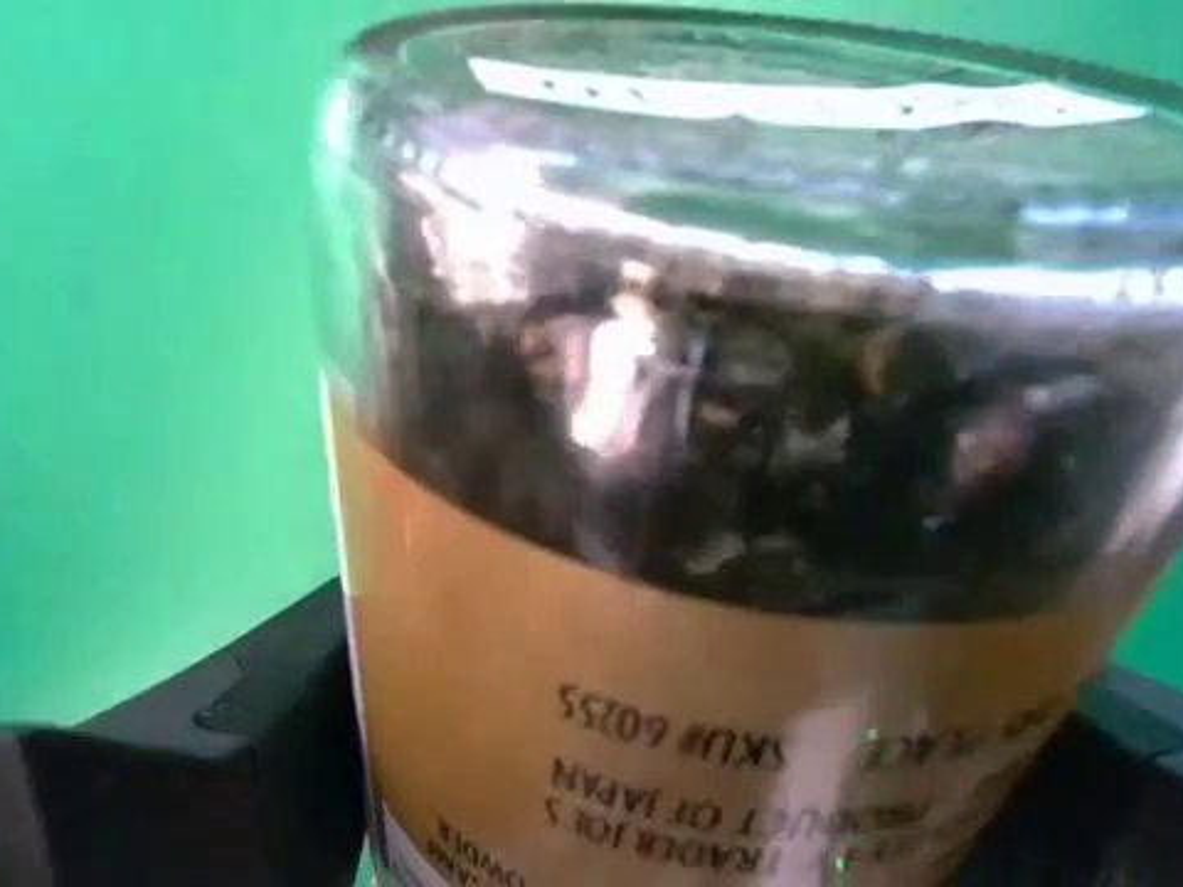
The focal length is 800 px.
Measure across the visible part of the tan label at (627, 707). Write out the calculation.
Real size: about 5.3 cm
Edge pixels: (355, 645), (1002, 793)
Apparent size = sqrt((1002 - 355)^2 + (793 - 645)^2) = 664 px
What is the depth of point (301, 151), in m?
0.180
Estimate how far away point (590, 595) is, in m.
0.050
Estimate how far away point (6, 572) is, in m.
0.191
